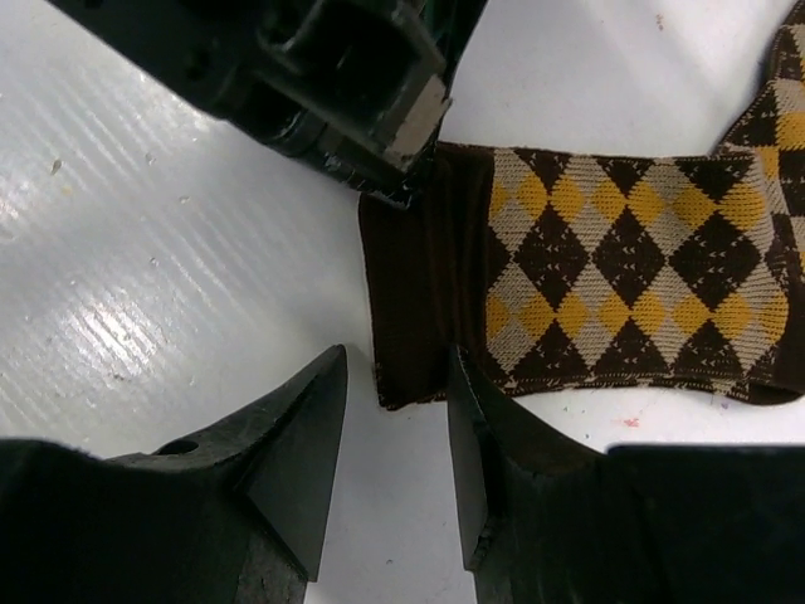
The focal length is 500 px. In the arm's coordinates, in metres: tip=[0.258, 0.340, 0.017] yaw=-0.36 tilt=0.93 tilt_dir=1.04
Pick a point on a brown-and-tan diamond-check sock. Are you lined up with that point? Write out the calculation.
Brown-and-tan diamond-check sock: pixel (580, 271)
Spot straight below the gripper: (392, 359)
Offset right in the image ≈ 0.065 m
Offset up in the image ≈ 0.029 m
Image right, in the arm's axes = (cos(yaw), sin(yaw)) = (cos(-0.36), sin(-0.36)) = (0.936, -0.352)
Image up, in the arm's axes = (-sin(yaw), cos(yaw)) = (0.352, 0.936)
Move = offset right × image right + offset up × image up = 0.065 × (0.936, -0.352) + 0.029 × (0.352, 0.936) = (0.071, 0.004) m
Target = tip + move = (0.258, 0.340) + (0.071, 0.004) = (0.329, 0.344) m
Length of the move = √(0.071² + 0.004²) = 0.071 m
Lined up (within 0.02 m)? 0.071 ≥ 0.02, so no
